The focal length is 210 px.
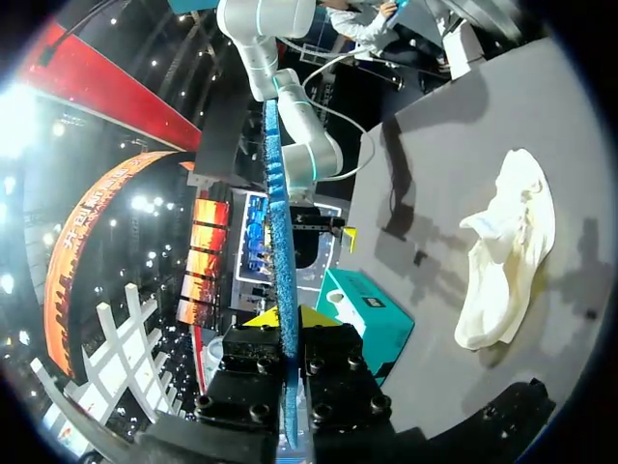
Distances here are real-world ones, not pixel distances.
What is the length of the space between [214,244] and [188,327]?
3200mm

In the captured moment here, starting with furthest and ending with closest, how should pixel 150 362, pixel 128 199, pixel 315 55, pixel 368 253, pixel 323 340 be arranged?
1. pixel 150 362
2. pixel 128 199
3. pixel 315 55
4. pixel 368 253
5. pixel 323 340

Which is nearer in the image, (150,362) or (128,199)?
(128,199)

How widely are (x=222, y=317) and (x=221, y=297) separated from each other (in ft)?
2.42

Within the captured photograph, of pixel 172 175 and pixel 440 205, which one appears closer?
pixel 440 205

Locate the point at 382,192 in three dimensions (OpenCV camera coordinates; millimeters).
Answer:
(283, -136, 675)

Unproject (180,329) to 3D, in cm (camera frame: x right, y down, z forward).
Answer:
(-423.5, 337.2, 555.3)

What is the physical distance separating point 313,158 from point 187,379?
30.257ft

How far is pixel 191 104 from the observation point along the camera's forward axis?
4.15m

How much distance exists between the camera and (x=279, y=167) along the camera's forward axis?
8.3 cm

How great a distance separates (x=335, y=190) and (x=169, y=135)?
13.123ft

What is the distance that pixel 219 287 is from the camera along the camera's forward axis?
588.7cm

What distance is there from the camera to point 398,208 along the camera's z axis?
56.6 cm

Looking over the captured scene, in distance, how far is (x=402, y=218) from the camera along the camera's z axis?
21.27 inches

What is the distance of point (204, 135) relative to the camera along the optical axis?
210.1 cm

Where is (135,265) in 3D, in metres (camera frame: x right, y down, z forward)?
(-4.202, 0.852, 3.824)

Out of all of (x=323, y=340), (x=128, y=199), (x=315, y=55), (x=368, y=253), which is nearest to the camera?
(x=323, y=340)

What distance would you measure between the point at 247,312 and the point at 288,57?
6.67 meters

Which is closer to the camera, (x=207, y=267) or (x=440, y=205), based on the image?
(x=440, y=205)

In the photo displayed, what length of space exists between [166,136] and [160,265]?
3529mm

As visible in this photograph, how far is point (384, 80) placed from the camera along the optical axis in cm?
197.0

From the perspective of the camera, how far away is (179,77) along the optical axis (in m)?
3.34

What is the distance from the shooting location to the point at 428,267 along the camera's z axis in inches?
15.77
